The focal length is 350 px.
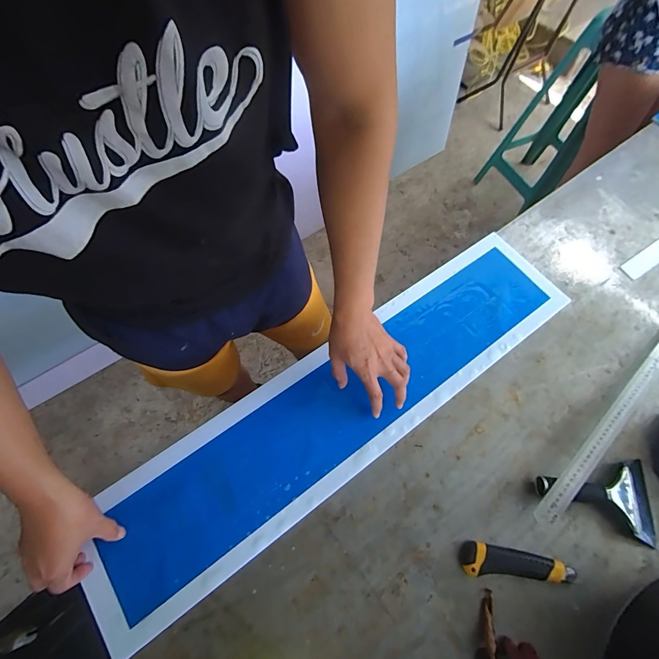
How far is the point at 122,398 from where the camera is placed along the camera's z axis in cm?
126.4

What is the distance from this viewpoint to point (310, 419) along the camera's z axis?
55.2 centimetres

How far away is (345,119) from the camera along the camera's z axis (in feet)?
1.106

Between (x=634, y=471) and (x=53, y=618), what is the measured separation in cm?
97.0

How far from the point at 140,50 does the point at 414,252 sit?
1.519 metres

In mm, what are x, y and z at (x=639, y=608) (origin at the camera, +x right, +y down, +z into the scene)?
(471, 426, 520)

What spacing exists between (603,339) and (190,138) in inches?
28.87

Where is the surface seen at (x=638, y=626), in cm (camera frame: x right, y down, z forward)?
(46.7, 44.9, 51.5)

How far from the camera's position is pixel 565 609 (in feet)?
1.514

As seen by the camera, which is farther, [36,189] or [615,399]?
[615,399]

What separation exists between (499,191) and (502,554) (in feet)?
5.850

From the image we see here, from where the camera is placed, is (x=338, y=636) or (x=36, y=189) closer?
(x=36, y=189)

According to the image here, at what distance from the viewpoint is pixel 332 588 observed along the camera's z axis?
45.8 centimetres

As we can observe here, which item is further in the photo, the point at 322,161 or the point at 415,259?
the point at 415,259

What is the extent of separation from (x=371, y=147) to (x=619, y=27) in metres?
1.287

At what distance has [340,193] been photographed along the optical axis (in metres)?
0.392

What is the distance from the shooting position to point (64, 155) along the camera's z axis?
0.706 feet

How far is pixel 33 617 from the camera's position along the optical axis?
21.04 inches

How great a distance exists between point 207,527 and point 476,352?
1.678 feet

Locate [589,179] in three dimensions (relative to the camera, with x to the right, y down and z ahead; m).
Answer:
(0.588, -0.338, 0.814)

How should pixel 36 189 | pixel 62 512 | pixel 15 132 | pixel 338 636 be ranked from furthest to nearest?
pixel 338 636 > pixel 62 512 > pixel 36 189 > pixel 15 132

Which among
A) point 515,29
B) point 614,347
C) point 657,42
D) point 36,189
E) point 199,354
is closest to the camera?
point 36,189

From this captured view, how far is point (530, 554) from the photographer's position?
1.585ft
